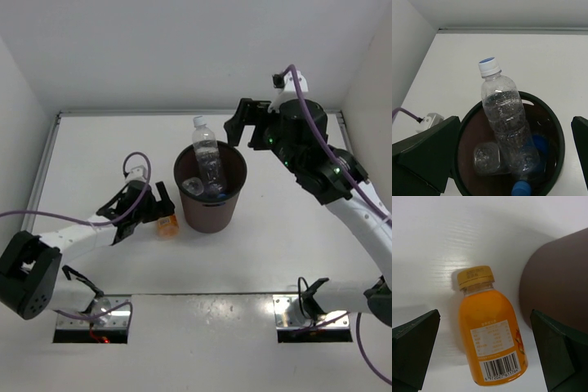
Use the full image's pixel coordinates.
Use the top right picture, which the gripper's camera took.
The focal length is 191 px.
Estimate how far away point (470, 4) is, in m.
0.749
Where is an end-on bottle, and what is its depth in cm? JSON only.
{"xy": [487, 158], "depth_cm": 35.7}
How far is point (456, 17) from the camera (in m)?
0.834
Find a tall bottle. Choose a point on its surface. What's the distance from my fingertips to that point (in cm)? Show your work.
Where the fingertips would meet: at (515, 121), depth ≈ 14.9 cm
Tall bottle: at (503, 120), depth ≈ 29.8 cm
Ahead = object depth - fingertip depth = 29.8 - 14.9 = 14.9 cm
Right of the fingertips ≈ -2.1 cm
Down from the fingertips ≈ 2.0 cm
Total distance = √(ahead² + right² + down²) = √(14.9² + (-2.1)² + 2.0²) = 15.2 cm
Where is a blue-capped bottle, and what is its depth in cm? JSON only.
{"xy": [521, 191], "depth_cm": 30.7}
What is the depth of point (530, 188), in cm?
31.5
